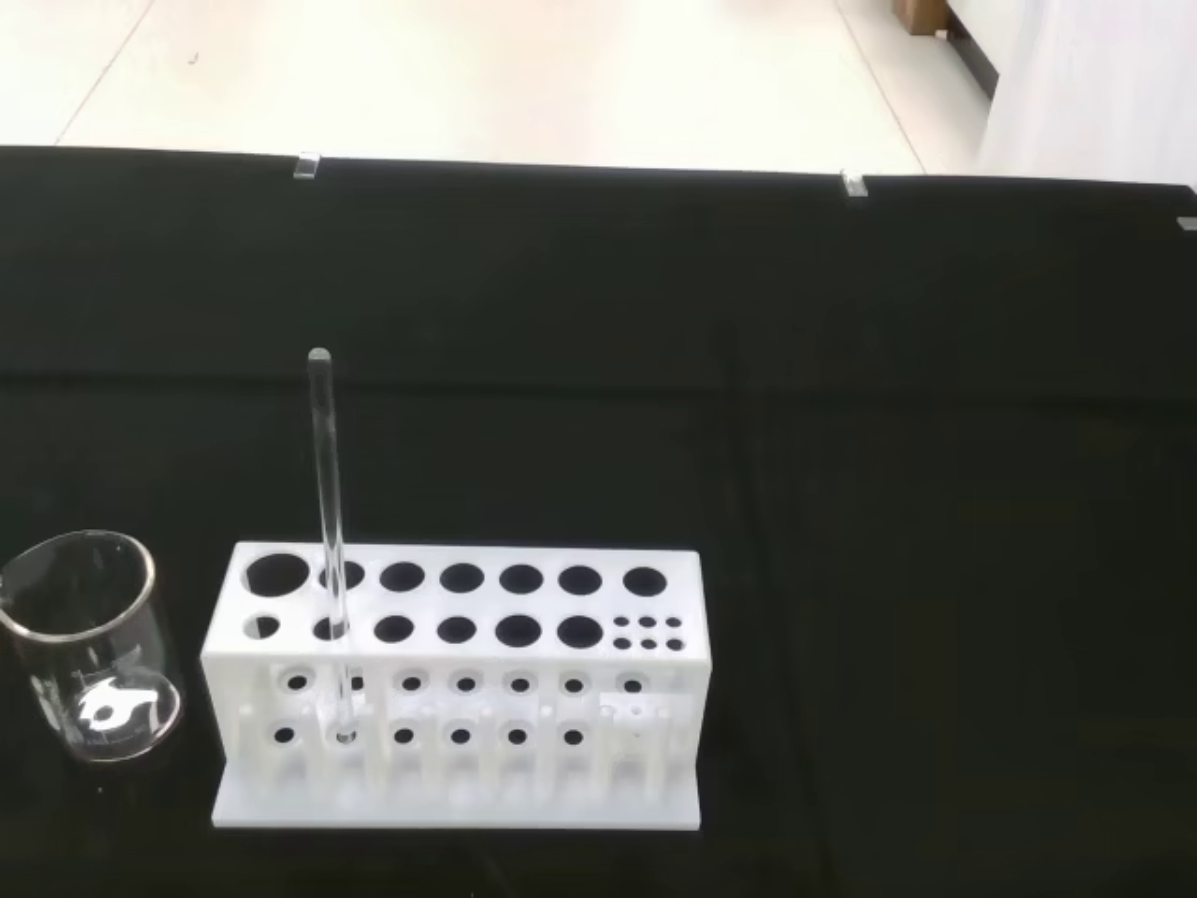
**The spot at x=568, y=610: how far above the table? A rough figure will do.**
86 mm

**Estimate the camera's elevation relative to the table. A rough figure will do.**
496 mm

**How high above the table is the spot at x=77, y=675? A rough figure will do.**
70 mm

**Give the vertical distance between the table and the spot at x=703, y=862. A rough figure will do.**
0 mm

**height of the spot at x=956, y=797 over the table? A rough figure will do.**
0 mm

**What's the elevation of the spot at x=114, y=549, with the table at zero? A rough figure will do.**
91 mm

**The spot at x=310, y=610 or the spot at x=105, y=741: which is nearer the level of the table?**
the spot at x=105, y=741

